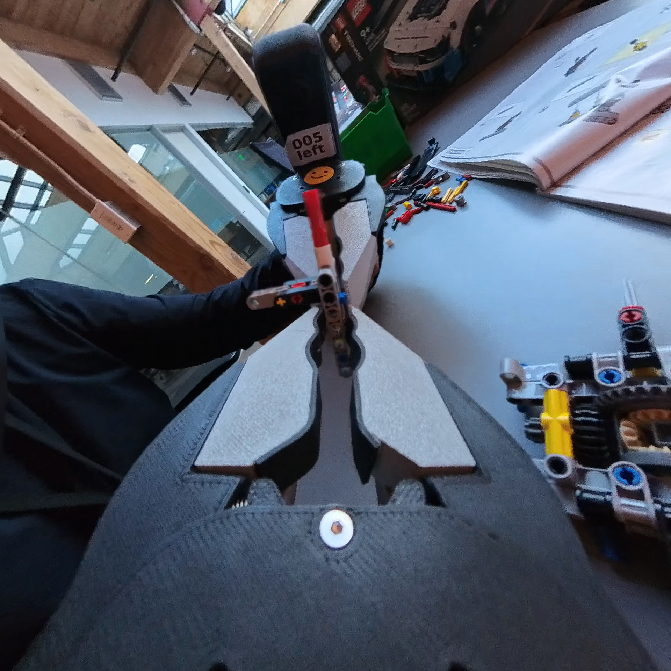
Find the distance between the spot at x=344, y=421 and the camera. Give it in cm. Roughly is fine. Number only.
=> 21
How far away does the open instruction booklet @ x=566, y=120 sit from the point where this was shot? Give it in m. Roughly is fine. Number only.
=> 0.22
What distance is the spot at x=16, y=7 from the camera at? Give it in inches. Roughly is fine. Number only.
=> 106
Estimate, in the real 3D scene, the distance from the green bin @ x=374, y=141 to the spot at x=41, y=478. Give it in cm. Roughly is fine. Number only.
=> 63
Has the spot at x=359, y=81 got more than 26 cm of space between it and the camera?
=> yes
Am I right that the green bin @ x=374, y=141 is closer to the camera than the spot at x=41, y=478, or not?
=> no
